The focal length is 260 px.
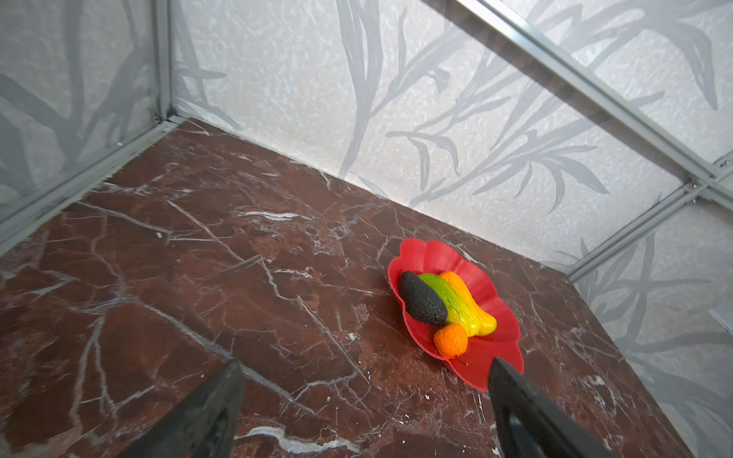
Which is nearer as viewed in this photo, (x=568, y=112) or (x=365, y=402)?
(x=365, y=402)

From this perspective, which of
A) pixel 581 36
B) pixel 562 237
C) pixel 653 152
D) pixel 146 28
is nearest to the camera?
pixel 146 28

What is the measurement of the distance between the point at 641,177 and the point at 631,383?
46.7 cm

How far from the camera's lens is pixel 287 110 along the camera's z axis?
1.824 feet

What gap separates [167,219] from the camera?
35.1cm

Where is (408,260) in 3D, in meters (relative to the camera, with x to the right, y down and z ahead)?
(0.078, 0.055, 0.465)

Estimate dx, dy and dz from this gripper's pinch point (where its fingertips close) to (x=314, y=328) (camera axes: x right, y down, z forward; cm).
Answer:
(-6.6, 7.3, 24.3)

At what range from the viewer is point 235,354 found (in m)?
0.279

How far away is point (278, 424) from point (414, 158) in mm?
543

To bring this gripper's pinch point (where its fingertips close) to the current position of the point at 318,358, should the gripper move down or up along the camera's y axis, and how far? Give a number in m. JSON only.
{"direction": "down", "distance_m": 0.099}

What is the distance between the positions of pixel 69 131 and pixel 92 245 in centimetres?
21.0

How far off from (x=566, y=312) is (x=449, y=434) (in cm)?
54.2

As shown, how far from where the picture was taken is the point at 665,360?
614 millimetres

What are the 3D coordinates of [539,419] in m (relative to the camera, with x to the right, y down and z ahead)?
(0.046, 0.047, 0.067)

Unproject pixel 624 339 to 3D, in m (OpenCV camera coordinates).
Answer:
(0.701, 0.281, 0.695)

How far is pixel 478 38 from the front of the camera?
480mm

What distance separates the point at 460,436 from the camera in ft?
1.072

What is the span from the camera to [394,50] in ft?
1.608

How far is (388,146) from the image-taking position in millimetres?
606

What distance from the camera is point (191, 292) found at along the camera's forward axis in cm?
30.1

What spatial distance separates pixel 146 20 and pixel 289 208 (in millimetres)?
377

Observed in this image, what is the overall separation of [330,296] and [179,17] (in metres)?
0.532

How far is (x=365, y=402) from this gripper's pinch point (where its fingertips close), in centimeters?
25.5

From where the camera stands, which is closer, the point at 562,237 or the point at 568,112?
the point at 568,112

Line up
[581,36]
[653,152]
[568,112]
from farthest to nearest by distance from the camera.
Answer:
1. [653,152]
2. [568,112]
3. [581,36]

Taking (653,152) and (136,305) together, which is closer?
(136,305)

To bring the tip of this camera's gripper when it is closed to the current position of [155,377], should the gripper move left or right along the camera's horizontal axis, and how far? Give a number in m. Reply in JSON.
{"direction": "left", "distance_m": 0.194}
